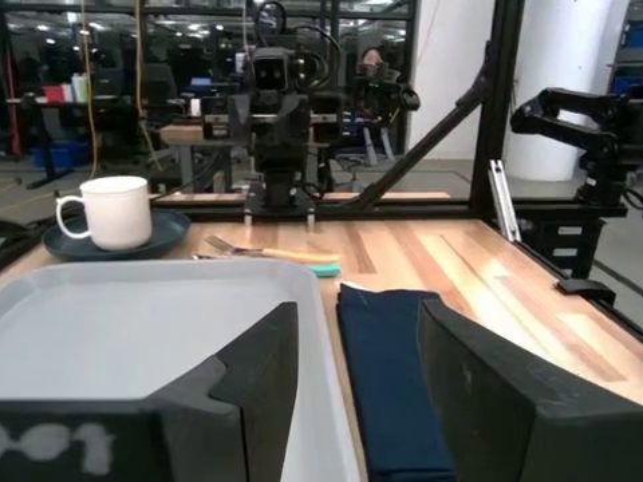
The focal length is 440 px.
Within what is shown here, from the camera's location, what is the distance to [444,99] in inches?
165.25

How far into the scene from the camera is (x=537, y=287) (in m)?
0.54

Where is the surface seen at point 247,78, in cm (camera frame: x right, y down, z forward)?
(-9.8, -21.6, 57.6)

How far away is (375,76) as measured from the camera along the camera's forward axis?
206.6cm

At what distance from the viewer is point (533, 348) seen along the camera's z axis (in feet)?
1.37

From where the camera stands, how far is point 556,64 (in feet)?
12.34

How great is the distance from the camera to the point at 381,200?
0.83 meters

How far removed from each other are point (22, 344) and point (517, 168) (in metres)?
4.25

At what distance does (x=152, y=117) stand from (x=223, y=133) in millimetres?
3369

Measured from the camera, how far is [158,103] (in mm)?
3543

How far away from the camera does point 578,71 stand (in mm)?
3742

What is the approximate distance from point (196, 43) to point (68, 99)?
1167 millimetres

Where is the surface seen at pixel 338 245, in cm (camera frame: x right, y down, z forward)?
(2.6, 0.7, 66.4)

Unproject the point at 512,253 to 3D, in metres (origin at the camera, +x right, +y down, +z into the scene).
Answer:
(0.283, 0.019, 0.641)

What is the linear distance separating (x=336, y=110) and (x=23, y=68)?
14.682 feet

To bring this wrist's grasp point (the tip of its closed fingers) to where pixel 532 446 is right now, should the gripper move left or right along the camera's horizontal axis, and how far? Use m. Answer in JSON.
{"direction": "right", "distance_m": 0.019}

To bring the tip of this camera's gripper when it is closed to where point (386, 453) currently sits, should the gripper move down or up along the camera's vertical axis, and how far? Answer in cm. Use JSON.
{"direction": "down", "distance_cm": 12.5}

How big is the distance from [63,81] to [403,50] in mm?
2991

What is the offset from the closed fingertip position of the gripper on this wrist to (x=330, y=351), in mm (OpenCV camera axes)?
(-3, 75, 264)

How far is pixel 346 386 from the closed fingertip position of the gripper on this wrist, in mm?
278

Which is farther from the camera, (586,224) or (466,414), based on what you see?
(586,224)

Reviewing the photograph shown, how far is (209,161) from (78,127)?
7.816ft

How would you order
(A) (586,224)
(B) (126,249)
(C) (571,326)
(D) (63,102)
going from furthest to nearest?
(D) (63,102)
(A) (586,224)
(B) (126,249)
(C) (571,326)

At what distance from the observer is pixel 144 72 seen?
3.59 metres

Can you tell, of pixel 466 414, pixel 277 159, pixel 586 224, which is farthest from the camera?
pixel 586 224

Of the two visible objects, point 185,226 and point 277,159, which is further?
point 277,159

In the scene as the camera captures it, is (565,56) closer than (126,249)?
No
